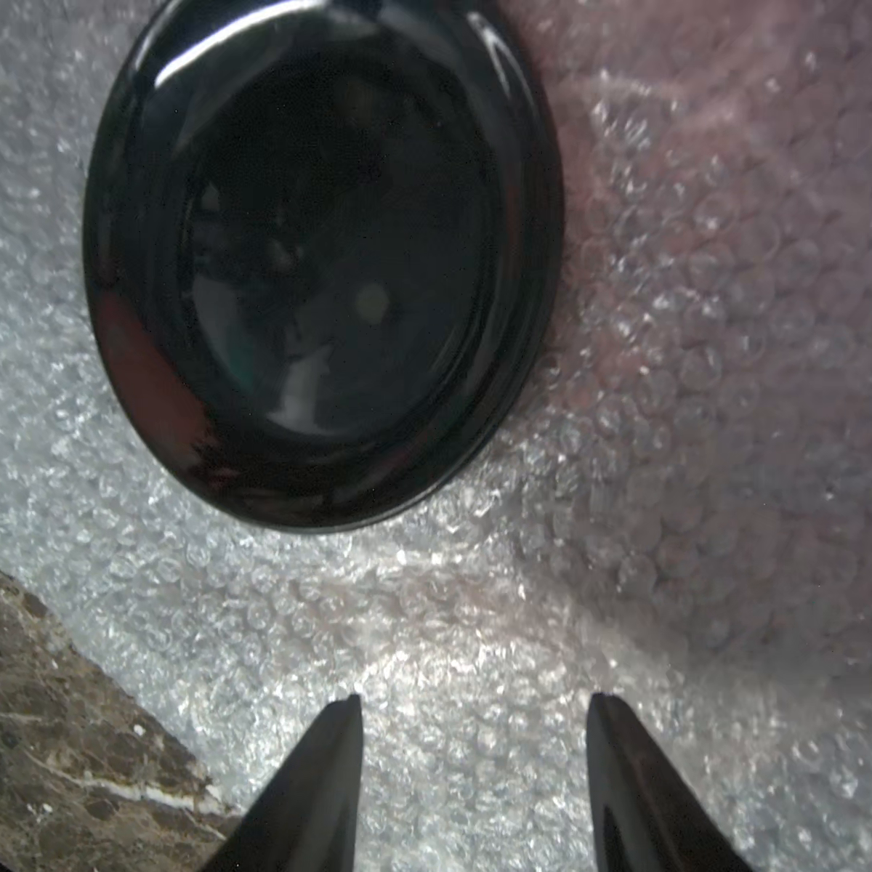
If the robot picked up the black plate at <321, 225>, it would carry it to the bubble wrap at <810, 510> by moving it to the right in the frame.
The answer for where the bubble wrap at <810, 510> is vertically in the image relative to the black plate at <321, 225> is down.
